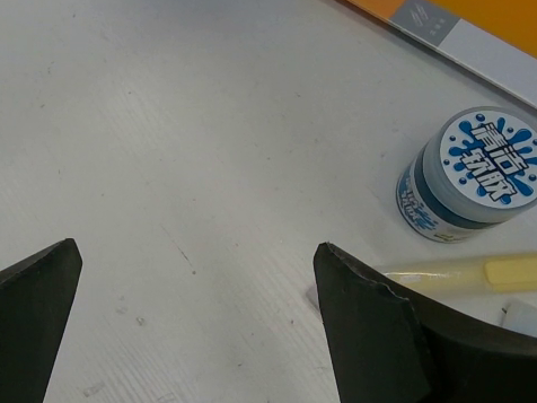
Question: Viewing the camera frame correctly, on which side of the gripper is the splash-printed lid, left or right?
Answer: Right

Question: Turned upside down, would this picture show the splash-printed lid on the gripper's right?
Answer: No

